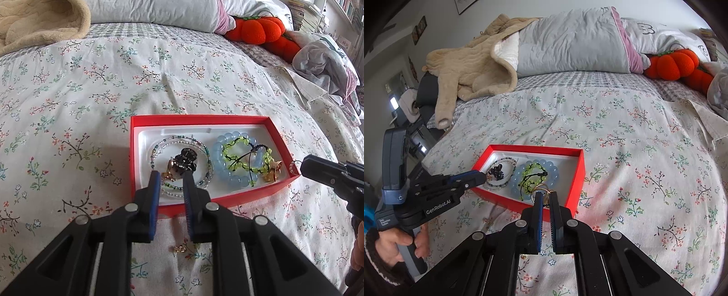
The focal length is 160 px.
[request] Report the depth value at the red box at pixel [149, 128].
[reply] Around 164 mm.
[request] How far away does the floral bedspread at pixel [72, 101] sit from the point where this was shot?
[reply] Around 220 mm.
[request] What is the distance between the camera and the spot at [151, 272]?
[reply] Around 121 mm.
